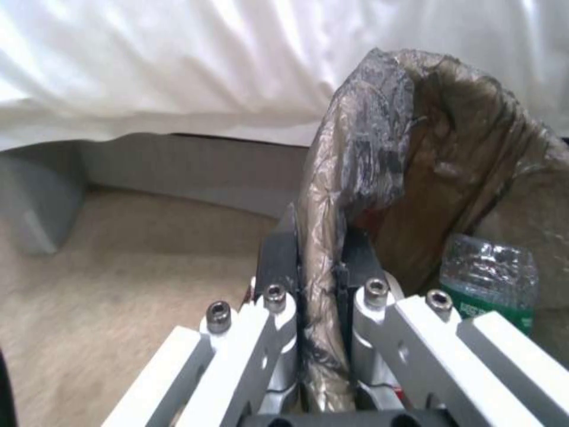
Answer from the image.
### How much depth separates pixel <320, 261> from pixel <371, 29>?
~25.8 centimeters

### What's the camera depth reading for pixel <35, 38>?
~39.2 centimeters

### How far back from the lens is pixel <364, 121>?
~13.1 centimeters

